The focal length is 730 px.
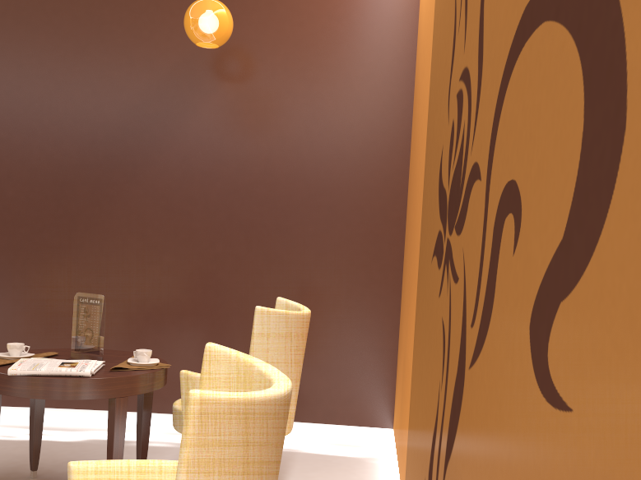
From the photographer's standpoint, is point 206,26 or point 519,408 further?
point 206,26

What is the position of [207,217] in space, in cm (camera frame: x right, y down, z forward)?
(-77, -15, 503)

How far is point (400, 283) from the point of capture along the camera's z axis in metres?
4.97

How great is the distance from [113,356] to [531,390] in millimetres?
3147

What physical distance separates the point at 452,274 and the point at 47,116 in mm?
3829

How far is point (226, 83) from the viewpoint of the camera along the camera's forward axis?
5038mm

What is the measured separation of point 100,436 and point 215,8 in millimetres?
2787

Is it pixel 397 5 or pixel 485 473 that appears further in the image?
pixel 397 5

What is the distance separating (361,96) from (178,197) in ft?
4.71

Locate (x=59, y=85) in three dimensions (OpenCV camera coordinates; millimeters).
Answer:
(-1771, -1047, 5008)

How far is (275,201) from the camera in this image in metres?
5.02

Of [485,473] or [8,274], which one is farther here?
[8,274]

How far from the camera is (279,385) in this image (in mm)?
1696

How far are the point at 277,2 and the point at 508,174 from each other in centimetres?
410

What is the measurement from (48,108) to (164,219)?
1.09m

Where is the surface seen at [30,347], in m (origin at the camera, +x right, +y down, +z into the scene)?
(-1.97, 0.73, 4.98)

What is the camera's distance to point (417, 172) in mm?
4010

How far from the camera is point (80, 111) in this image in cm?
502

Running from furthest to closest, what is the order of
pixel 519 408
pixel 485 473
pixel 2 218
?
pixel 2 218
pixel 485 473
pixel 519 408

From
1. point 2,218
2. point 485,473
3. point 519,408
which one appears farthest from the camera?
point 2,218

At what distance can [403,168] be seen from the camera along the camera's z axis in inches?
196

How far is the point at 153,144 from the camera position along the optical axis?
5.03 meters

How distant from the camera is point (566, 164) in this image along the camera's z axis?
895 mm
